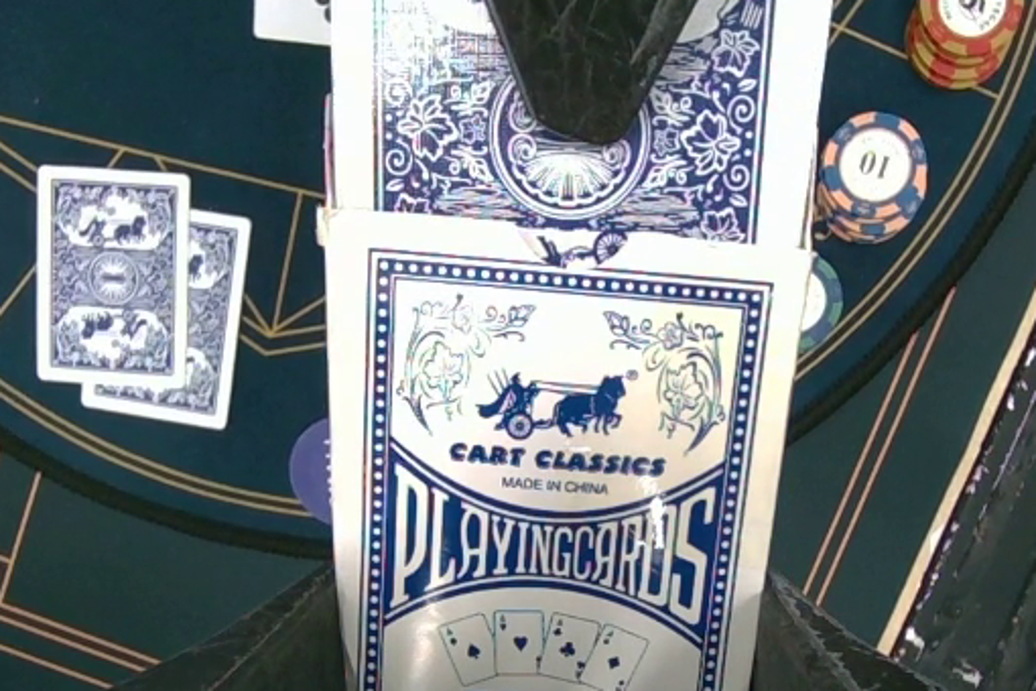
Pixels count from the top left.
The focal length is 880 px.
**Question:** How wide is the blue-backed card located at (112, 214), for grasping purposes? Round it.
**Answer:** About 6 cm.

**Question:** The blue-backed card located at (112, 214) is how far from the camera? Round it.
**Answer:** About 36 cm.

